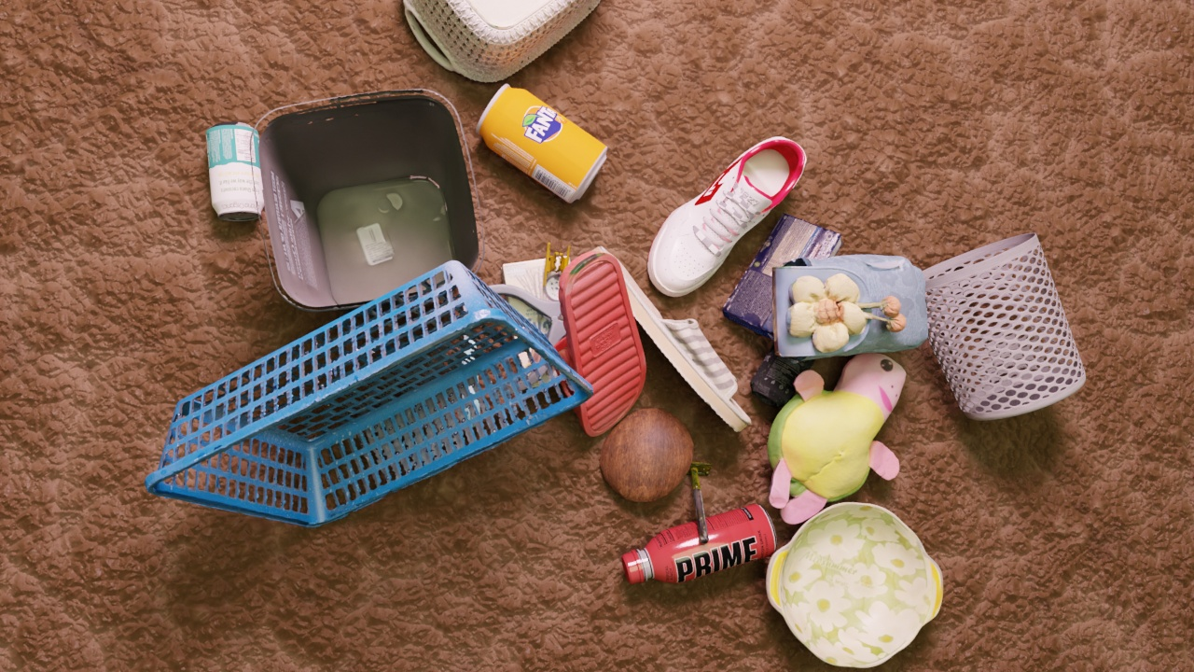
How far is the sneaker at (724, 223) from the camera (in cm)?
101.3
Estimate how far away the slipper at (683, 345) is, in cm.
99.4
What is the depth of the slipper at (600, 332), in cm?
94.8
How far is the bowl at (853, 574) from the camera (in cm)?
102.2
